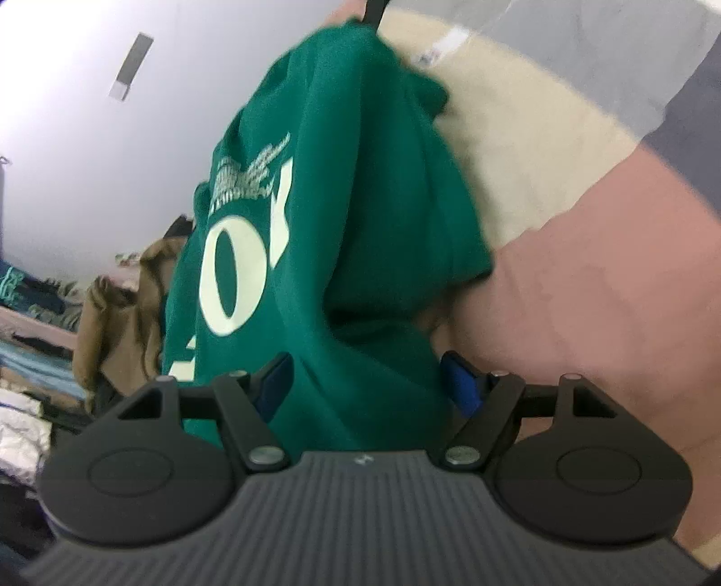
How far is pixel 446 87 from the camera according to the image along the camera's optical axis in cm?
24.4

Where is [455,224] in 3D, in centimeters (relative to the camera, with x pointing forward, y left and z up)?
(16.9, -4.8, 3.2)

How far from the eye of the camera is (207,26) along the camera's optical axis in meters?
1.04

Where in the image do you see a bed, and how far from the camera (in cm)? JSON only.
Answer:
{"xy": [609, 279], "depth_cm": 12.9}

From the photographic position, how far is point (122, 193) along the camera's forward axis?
146.1 centimetres

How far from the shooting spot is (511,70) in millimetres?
200

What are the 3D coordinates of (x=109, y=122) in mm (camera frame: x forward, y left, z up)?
(1172, 1287, 818)

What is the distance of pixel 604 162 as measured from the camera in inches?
5.63

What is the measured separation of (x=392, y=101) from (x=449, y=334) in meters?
0.14

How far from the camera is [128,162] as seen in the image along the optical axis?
1361 millimetres

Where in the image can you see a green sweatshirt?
[352,216]

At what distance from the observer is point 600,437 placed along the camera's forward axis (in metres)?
0.05

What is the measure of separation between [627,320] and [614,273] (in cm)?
2.4

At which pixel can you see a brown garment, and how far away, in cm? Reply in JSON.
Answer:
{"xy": [117, 316], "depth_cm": 56.9}

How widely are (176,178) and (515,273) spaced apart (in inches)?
72.41

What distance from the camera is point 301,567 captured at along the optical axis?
32 mm

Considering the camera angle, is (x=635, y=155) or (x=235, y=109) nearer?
(x=635, y=155)

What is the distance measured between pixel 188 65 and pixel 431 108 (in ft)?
5.06

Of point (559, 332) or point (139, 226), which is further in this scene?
point (139, 226)

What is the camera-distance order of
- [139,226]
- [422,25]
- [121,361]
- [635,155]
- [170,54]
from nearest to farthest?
[635,155]
[422,25]
[121,361]
[170,54]
[139,226]
